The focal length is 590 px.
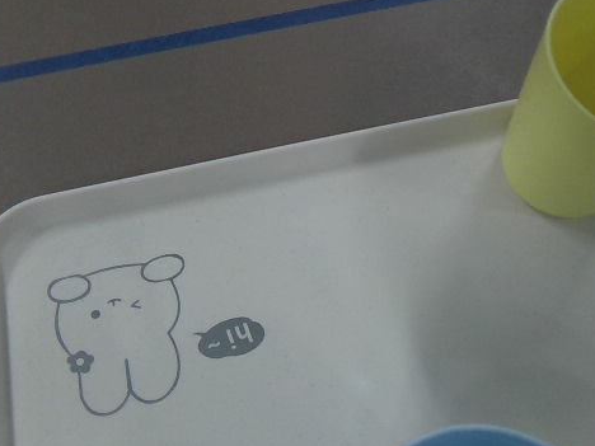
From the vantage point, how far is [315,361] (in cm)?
24.8

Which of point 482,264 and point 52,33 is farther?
point 52,33

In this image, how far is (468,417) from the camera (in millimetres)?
239

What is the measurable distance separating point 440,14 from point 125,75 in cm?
17.0

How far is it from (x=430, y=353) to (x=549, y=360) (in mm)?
51

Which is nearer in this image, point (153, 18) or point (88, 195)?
point (88, 195)

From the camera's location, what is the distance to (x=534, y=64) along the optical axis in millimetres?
223

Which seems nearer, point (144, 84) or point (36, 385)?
point (36, 385)

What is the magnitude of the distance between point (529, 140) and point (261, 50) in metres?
0.145

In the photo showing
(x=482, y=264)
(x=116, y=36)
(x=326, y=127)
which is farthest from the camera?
(x=116, y=36)

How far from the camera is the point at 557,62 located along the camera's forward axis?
0.833 ft

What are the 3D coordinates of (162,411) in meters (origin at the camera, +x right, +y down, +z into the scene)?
(-0.055, 0.077, 0.241)

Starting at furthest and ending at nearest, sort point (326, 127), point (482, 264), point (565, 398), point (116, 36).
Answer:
point (116, 36) → point (326, 127) → point (482, 264) → point (565, 398)

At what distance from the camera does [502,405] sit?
241mm

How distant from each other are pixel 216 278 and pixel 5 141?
0.421ft

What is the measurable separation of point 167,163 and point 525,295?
0.580ft

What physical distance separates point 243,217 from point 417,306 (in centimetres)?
8.8

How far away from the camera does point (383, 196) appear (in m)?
0.278

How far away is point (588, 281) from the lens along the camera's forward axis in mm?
261

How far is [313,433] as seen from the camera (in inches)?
9.34

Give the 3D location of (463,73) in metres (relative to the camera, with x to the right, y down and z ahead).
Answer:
(0.086, -0.077, 0.306)

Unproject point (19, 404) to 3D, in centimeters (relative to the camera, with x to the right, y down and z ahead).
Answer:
(-11.4, 7.4, 24.2)

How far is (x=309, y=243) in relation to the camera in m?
0.269
